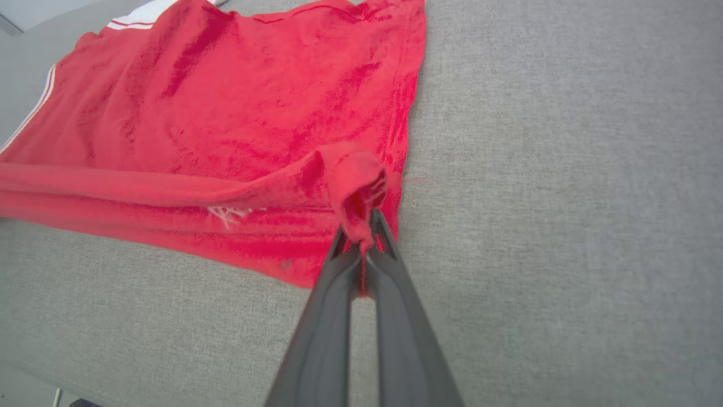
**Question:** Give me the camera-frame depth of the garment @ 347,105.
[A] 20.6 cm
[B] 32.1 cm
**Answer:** A

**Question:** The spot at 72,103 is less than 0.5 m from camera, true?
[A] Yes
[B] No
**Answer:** A

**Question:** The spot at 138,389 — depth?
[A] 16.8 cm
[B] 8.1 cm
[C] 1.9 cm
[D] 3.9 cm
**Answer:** A

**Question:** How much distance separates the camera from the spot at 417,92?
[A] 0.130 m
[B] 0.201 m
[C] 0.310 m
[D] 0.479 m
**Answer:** B

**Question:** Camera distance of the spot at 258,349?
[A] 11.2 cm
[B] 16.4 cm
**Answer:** B

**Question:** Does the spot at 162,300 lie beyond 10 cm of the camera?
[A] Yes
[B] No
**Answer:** A

